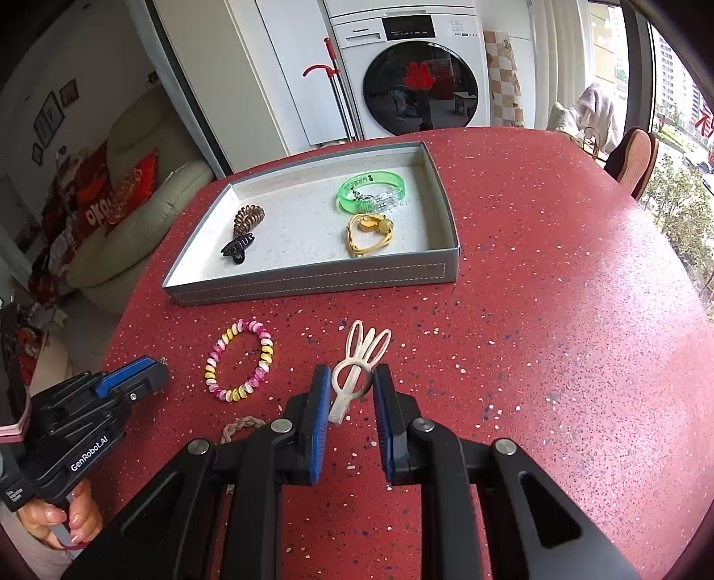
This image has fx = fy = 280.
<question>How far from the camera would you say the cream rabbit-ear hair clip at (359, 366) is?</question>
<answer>0.135m</answer>
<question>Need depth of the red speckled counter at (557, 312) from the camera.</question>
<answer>0.166m</answer>
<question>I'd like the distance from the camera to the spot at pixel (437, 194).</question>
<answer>0.248m</answer>
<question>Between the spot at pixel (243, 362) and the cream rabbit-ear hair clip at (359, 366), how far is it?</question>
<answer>0.120m</answer>
